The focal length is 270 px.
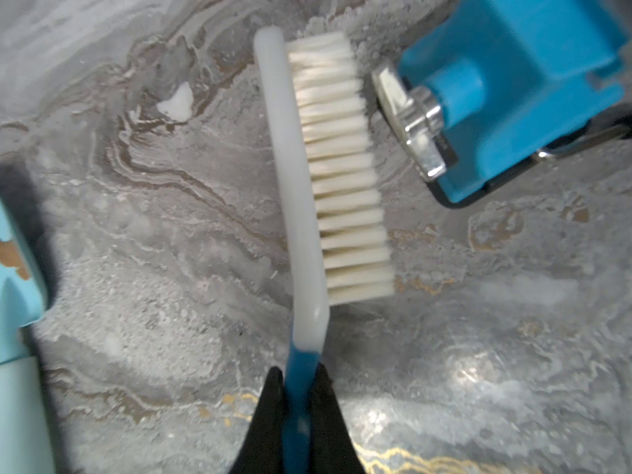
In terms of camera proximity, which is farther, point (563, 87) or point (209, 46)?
point (209, 46)

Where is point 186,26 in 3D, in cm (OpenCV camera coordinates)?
(-7.0, -10.6, 13.6)

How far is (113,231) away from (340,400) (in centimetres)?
14.4

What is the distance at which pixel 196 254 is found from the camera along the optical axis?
0.437 feet

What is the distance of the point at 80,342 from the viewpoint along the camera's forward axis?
0.140m

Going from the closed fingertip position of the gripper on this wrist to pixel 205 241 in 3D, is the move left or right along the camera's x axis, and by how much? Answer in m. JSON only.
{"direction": "left", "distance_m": 0.055}

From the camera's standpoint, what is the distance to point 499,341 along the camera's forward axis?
4.56 inches

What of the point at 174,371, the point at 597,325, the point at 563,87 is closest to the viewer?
the point at 563,87

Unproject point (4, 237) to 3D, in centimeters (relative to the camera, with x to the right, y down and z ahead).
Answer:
(-18.1, 0.1, 14.0)

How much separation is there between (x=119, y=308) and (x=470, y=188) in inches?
6.96

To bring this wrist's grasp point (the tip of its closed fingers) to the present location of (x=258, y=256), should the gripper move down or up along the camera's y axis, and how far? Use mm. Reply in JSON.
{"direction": "up", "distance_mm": 40}

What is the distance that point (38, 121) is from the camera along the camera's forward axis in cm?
14.7

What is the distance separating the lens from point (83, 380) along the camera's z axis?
0.139 metres

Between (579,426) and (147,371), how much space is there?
19.2cm

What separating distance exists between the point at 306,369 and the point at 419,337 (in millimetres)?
66

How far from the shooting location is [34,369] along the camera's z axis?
13.6cm

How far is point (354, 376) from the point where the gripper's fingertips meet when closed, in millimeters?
34

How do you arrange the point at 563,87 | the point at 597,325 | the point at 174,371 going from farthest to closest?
the point at 174,371
the point at 597,325
the point at 563,87

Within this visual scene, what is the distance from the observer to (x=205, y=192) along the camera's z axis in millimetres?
133

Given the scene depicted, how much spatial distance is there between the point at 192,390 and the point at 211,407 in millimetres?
13

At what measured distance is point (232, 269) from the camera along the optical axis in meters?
0.131

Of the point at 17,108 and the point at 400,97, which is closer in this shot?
the point at 400,97

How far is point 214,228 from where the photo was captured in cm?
13.2

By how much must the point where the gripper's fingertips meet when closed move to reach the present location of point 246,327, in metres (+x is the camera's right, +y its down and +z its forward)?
(-0.033, -0.008, 0.034)

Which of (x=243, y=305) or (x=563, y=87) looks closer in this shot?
(x=563, y=87)

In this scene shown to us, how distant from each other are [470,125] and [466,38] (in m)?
0.023

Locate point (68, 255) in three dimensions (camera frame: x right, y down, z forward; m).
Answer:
(-0.142, 0.010, 0.142)
